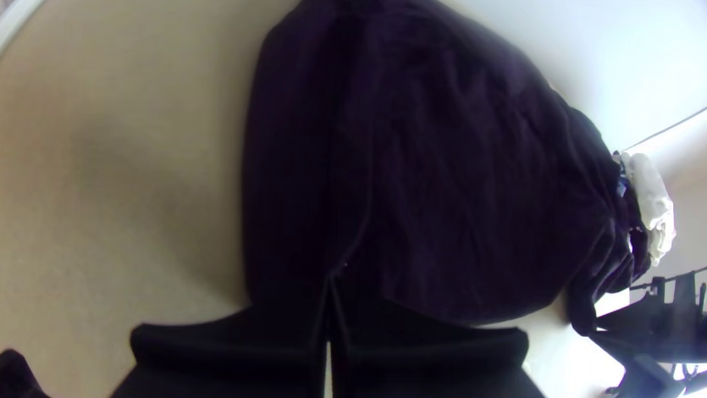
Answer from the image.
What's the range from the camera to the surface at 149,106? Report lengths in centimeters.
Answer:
12.3 cm
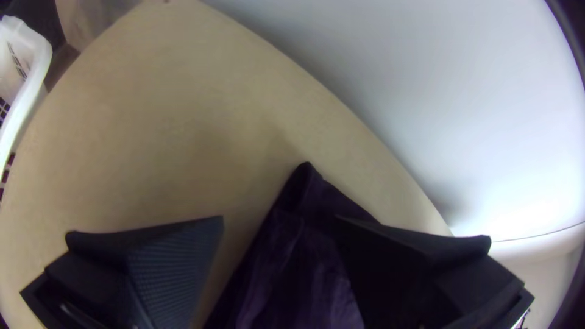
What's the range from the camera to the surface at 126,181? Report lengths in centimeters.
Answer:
12.9 cm
